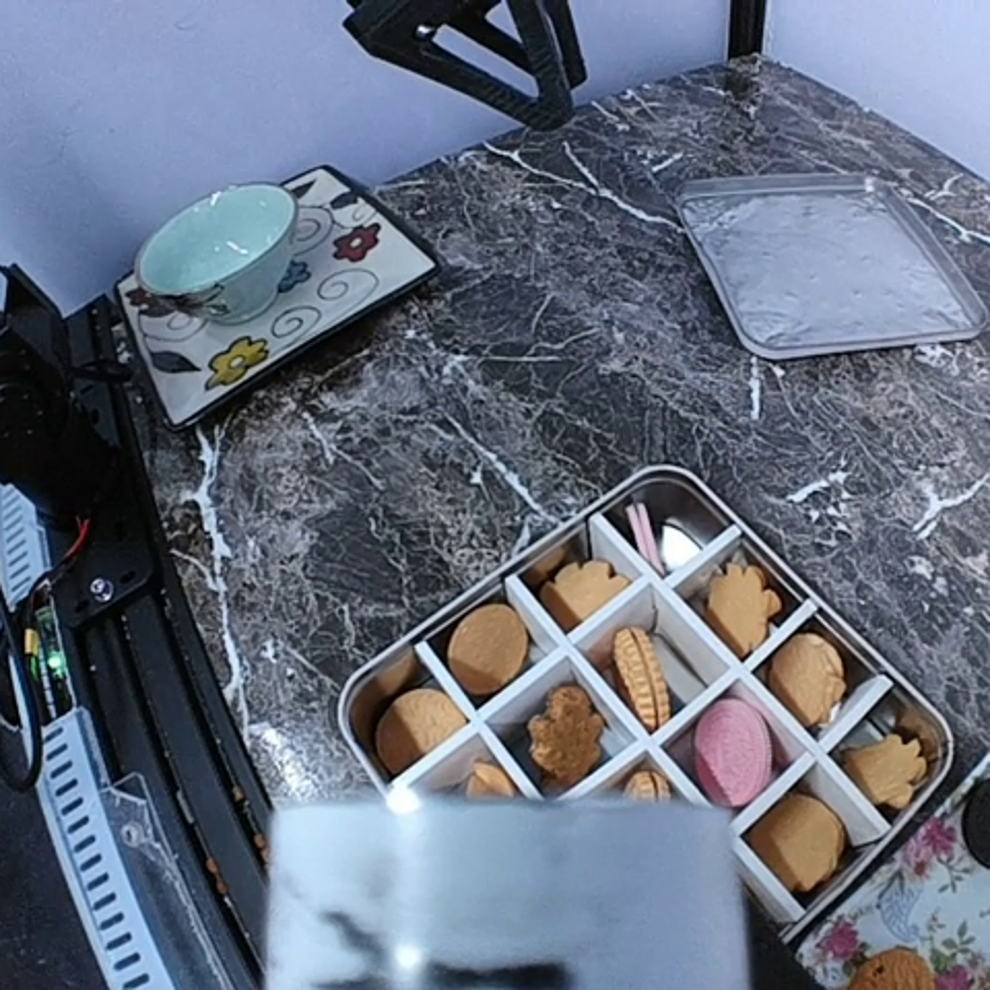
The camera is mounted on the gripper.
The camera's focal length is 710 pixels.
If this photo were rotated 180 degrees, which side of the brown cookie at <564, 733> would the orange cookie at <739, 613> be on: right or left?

left

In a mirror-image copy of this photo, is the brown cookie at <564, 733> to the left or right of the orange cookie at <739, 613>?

right

